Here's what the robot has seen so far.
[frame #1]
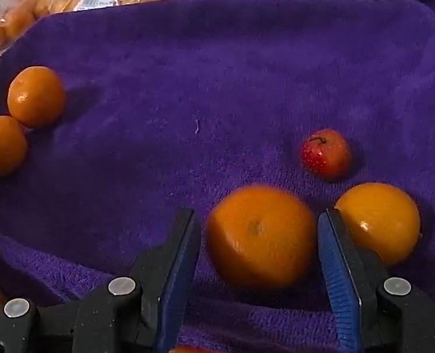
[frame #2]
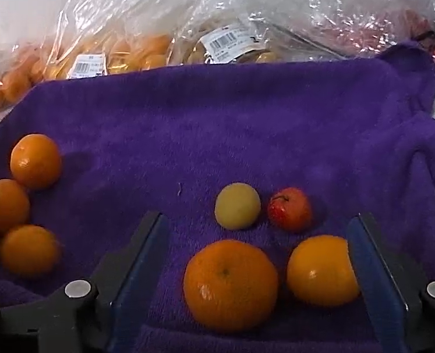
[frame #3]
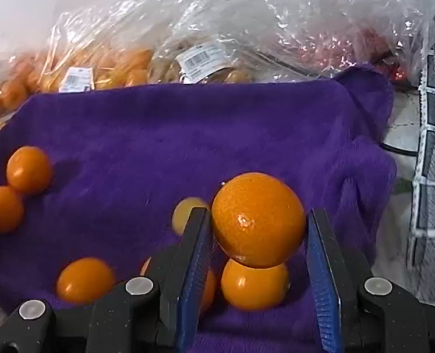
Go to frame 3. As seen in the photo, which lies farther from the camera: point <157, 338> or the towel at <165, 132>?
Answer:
towel at <165, 132>
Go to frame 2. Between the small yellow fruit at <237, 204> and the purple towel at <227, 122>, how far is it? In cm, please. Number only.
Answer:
10
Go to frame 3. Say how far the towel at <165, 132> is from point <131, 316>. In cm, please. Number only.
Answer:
25
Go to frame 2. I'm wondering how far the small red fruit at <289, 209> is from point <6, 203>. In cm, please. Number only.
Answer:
19
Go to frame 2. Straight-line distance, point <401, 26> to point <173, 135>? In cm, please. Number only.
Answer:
20
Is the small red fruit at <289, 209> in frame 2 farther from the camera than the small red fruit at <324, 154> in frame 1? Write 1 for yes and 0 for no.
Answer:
1
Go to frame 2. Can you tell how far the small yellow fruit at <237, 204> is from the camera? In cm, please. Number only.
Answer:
19
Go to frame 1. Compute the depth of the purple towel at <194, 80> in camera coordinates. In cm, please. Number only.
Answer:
23
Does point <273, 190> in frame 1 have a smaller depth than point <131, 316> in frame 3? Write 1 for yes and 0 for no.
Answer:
0
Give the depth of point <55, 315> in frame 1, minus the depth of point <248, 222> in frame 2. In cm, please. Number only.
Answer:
-11
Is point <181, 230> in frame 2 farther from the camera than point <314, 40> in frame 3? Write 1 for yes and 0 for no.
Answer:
0
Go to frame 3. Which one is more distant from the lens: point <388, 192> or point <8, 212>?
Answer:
point <8, 212>
